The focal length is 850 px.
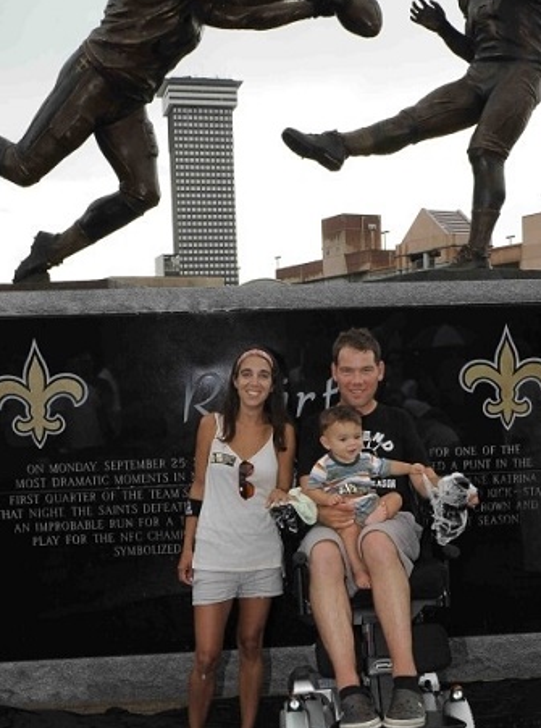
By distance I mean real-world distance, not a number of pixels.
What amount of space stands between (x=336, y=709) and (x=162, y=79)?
3823 mm

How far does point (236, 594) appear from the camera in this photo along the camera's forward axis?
3.83 meters

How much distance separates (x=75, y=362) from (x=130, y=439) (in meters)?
0.54

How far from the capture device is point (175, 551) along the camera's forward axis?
4869 mm

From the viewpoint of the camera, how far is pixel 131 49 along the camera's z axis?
505 cm

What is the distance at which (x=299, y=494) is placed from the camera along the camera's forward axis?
355 cm

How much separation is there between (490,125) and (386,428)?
2550mm

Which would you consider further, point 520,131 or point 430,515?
point 520,131

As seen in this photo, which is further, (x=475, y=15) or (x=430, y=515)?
(x=475, y=15)

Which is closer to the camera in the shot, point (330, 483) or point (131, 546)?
point (330, 483)

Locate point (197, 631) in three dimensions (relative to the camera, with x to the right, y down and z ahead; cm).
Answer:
(-33, 122, 385)

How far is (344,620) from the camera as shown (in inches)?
138

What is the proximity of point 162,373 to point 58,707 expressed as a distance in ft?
6.55

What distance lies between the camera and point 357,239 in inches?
2197

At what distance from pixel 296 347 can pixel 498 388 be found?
47.7 inches

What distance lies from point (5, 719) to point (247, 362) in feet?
7.99

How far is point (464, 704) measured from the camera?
3531 mm

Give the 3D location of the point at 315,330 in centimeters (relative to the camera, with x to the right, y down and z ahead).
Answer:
(26, -19, 487)

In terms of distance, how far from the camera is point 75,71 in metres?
5.16

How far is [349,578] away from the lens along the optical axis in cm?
363

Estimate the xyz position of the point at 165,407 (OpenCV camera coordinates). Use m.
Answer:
(-0.60, 0.25, 4.87)
